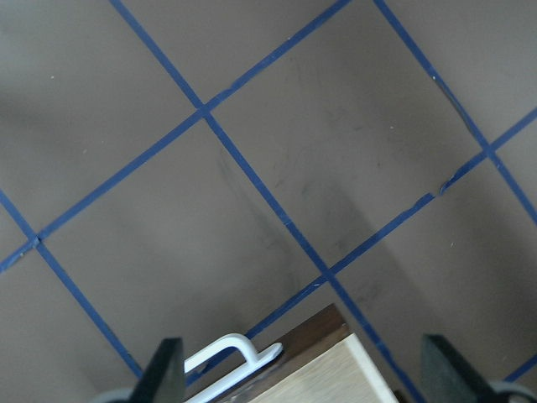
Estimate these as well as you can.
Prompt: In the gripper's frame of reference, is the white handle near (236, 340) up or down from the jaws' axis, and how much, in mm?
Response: Down by 67 mm.

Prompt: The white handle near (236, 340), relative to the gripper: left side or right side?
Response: Left.

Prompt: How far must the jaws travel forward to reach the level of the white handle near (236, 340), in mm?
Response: 147 mm.

